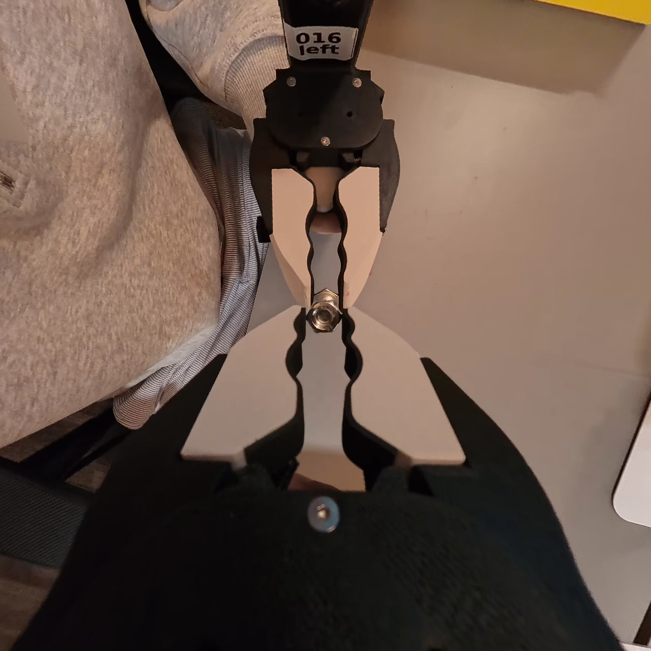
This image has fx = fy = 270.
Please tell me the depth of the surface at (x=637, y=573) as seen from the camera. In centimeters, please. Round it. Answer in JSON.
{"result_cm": 34}
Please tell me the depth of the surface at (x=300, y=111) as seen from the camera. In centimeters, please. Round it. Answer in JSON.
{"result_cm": 17}
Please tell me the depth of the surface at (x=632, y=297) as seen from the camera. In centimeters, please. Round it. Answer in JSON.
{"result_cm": 31}
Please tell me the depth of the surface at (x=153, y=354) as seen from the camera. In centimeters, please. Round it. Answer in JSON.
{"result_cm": 24}
